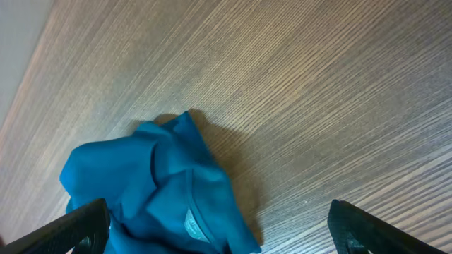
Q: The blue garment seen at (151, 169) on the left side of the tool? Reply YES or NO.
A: YES.
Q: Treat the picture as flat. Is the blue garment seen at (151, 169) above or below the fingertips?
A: Above.
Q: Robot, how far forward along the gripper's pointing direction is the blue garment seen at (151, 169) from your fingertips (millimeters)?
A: Approximately 146 mm.
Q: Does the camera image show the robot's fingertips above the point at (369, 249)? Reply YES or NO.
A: YES.
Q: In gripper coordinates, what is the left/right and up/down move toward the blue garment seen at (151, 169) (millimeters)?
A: Left: 84 mm and down: 83 mm.
